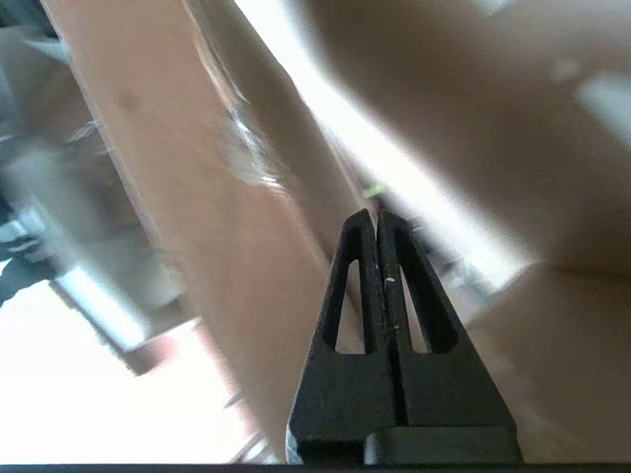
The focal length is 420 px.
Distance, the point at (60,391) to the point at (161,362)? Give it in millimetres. I get 462 mm.
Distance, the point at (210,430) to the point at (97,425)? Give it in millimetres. I get 486 mm.
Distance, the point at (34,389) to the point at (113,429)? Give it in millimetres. I get 381 mm.
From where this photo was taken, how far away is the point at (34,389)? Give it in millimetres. Approximately 1826 mm.
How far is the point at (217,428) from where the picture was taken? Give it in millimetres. Maybe 1675 mm.
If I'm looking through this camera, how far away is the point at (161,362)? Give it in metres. 1.739 m or so.
